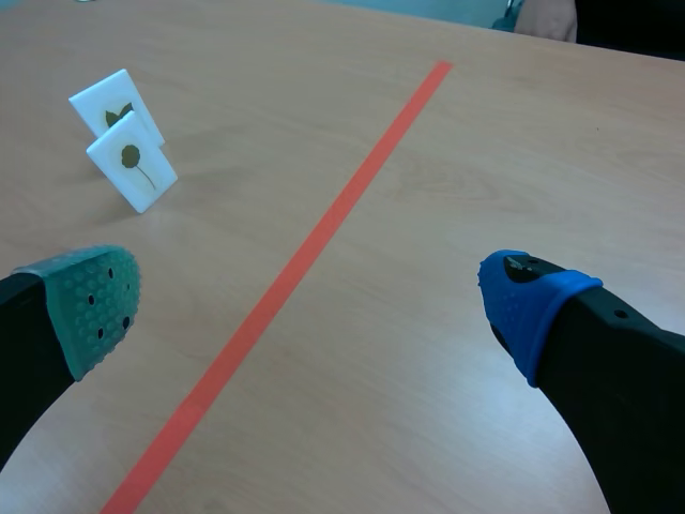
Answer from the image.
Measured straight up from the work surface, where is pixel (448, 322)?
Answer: Approximately 0.000 meters
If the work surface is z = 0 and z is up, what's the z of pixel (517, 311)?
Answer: Approximately 0.218 meters
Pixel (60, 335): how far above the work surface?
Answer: Approximately 0.234 meters
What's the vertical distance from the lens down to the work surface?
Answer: Approximately 0.308 meters
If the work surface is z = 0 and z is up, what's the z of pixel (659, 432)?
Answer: Approximately 0.238 meters
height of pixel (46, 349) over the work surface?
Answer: Approximately 0.235 meters
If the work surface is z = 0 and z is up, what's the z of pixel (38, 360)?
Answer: Approximately 0.236 meters
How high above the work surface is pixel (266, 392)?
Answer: Approximately 0.000 meters
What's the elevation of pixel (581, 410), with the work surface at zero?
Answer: Approximately 0.221 meters
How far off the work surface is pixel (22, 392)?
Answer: Approximately 0.235 meters
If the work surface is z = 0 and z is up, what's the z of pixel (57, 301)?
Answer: Approximately 0.240 meters
